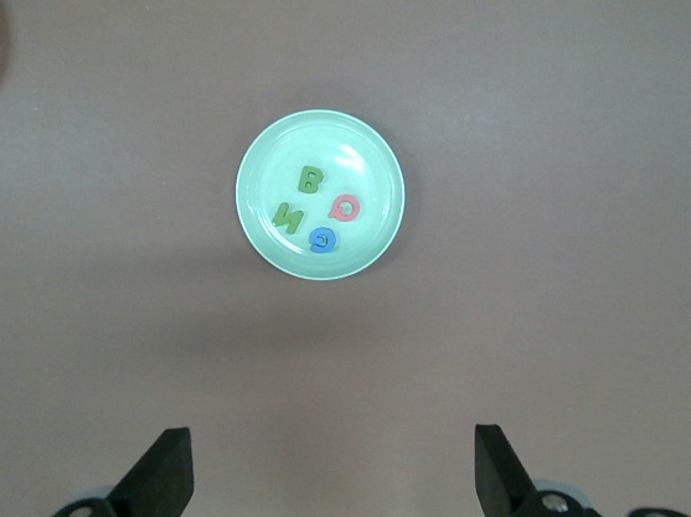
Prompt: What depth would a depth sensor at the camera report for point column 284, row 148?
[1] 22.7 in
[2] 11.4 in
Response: 1

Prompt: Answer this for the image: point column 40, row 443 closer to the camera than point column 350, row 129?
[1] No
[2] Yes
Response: 1

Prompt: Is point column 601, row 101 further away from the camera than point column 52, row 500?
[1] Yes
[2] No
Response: 2

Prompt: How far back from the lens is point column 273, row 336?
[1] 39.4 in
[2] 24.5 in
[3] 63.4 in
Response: 2

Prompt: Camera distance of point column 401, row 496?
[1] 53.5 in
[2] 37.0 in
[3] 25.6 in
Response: 3

